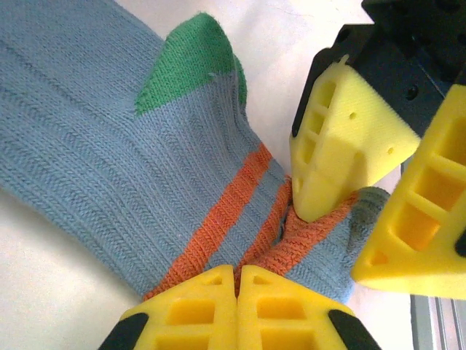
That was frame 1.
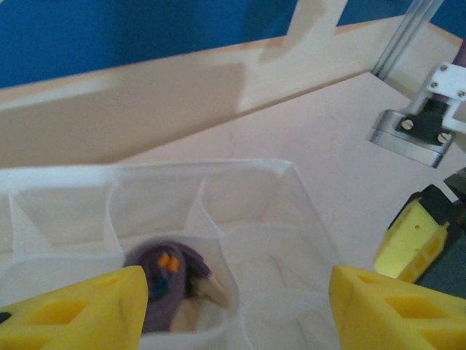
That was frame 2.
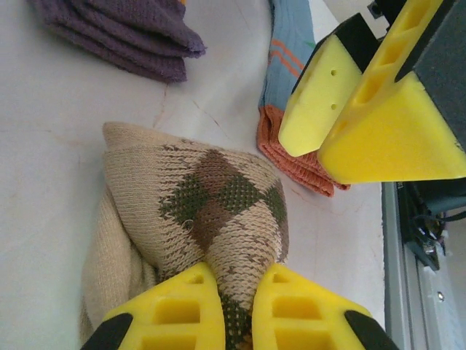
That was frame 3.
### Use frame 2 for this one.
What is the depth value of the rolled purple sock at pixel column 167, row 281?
about 7.8 in

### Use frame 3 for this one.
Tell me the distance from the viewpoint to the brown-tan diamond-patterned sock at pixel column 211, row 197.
about 3.5 in

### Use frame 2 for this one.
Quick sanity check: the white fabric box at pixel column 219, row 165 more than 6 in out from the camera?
yes

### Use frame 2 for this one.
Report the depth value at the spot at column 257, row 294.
about 11.9 in

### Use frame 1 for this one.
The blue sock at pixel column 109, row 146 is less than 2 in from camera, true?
no

